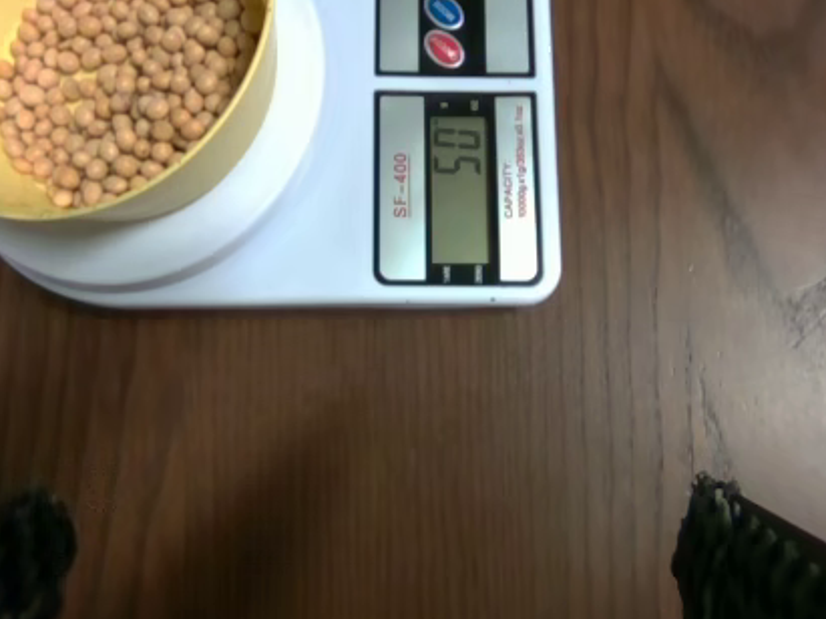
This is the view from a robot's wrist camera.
Query: will need to grip the display, how wide is it
Tell me briefly.
Result: 0.02 m, roughly.
Query: For this image, determine the depth of the white scale. Tell me briefly.
Result: 0.22 m.
Query: Need to know how long the display is before moving on. Tell me briefly.
Result: Around 0.05 m, longest side.
